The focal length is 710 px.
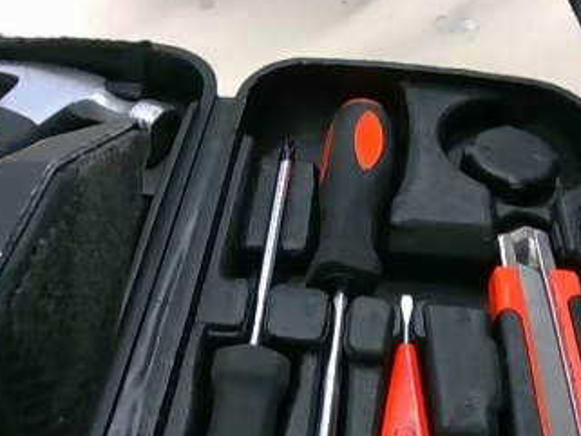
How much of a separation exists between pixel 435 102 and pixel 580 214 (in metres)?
0.074

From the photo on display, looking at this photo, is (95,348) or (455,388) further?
(455,388)

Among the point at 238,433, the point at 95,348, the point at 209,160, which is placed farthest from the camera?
the point at 209,160

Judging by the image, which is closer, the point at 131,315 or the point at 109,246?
the point at 109,246

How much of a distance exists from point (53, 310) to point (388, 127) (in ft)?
0.696

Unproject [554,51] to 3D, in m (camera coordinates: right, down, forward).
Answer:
(0.144, -0.091, 0.373)

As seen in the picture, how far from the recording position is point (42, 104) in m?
0.268

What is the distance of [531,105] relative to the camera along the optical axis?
278 millimetres

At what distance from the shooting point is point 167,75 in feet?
0.912

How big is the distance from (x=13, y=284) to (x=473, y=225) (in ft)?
0.630

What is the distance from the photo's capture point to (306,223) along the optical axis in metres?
0.241

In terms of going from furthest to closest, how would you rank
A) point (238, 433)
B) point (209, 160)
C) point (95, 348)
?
1. point (209, 160)
2. point (238, 433)
3. point (95, 348)

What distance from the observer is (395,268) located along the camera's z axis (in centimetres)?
23.6

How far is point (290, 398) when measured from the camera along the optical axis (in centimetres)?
19.4

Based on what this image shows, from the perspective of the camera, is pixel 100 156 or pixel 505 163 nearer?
pixel 100 156

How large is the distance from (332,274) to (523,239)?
70 mm

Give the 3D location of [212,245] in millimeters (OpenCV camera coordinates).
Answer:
(-24, 8, 223)

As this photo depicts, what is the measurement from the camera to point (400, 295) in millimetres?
234

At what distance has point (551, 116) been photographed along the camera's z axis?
0.905 ft

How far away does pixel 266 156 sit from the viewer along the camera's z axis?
27.2 centimetres

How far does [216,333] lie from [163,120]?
3.70 inches

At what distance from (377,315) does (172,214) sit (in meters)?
0.071

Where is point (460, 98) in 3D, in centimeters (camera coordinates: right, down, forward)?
(6.8, -4.8, 27.9)
